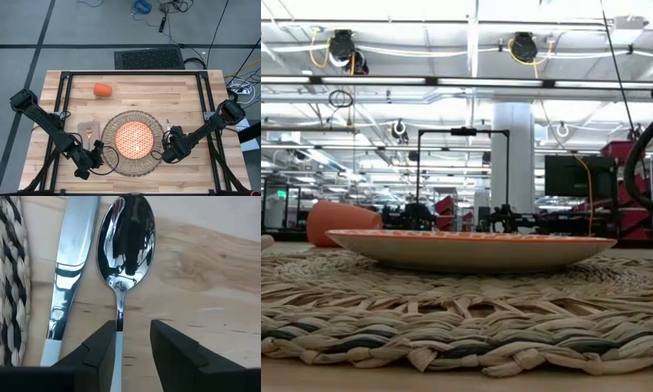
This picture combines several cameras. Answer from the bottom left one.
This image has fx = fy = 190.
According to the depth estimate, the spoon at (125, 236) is 11.5 centimetres from the camera.
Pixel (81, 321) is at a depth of 11.4 centimetres.
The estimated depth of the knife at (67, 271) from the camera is 11.1 centimetres.
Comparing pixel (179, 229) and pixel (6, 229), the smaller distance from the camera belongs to pixel (6, 229).
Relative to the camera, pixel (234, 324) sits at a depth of 14.1 centimetres.
